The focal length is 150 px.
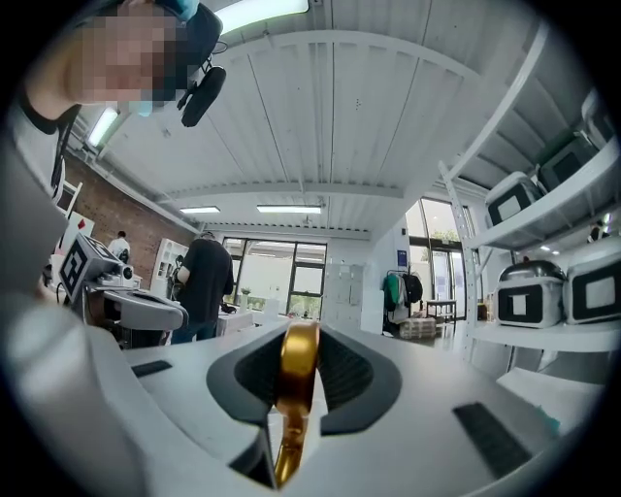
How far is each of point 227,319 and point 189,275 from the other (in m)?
0.588

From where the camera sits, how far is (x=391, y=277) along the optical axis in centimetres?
290.1

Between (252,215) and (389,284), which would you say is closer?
(389,284)

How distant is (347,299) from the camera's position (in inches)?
117.12

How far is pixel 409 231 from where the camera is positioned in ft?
11.252

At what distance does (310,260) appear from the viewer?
379.9 centimetres

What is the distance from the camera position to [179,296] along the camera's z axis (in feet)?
2.776

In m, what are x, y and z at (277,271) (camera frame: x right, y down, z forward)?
(-0.872, 0.600, 3.778)

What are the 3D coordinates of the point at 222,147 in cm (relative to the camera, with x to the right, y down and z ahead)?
(-117.1, -136.0, 156.2)

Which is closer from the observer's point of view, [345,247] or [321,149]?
[321,149]

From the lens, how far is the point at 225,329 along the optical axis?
1.166 meters

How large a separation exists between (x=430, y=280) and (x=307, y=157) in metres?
3.809

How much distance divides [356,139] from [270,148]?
3.485 feet

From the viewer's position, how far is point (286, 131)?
4.585 ft

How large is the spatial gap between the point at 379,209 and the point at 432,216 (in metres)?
2.289

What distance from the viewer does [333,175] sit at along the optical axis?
2011mm

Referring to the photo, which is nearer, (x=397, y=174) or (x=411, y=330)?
(x=397, y=174)

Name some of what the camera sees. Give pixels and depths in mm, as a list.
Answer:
- gold hook (297, 374): 69 mm
